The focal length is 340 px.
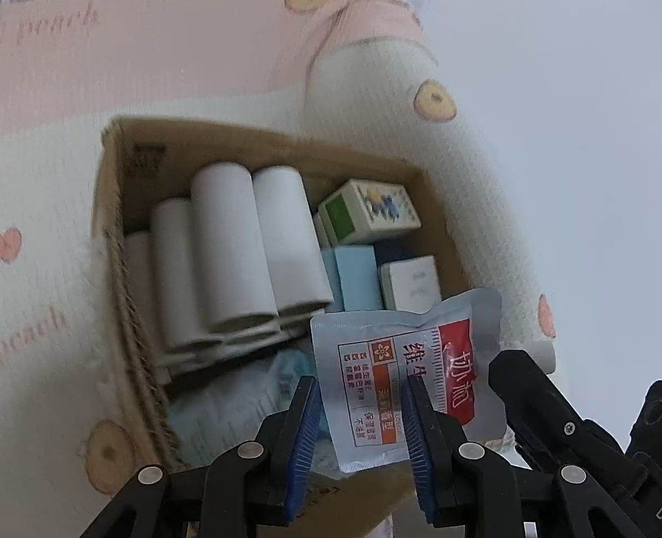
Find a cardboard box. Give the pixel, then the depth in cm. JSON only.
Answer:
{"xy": [115, 240], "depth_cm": 12.0}

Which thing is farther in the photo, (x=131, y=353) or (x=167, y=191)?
(x=167, y=191)

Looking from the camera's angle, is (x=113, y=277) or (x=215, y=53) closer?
(x=113, y=277)

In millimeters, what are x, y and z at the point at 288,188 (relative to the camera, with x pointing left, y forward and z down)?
(29, 222, -53)

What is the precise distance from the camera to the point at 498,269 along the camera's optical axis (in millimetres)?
301

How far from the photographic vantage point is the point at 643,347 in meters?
0.296

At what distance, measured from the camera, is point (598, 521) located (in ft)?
0.131

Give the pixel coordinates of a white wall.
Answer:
(624, 95)

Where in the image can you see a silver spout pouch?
(402, 373)

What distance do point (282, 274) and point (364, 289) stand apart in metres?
0.090

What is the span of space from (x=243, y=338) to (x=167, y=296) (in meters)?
0.061

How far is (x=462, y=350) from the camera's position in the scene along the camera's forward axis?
0.133 m

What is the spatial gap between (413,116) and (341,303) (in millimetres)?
212

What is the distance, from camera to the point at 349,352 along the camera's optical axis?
0.125 m

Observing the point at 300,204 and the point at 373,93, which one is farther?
the point at 373,93

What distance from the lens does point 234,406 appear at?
0.800ft

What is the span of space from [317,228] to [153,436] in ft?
0.748

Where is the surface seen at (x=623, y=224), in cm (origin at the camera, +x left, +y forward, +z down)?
(-35.1, 30.3, -6.5)

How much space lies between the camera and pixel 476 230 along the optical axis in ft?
1.010

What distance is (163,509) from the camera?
0.179ft
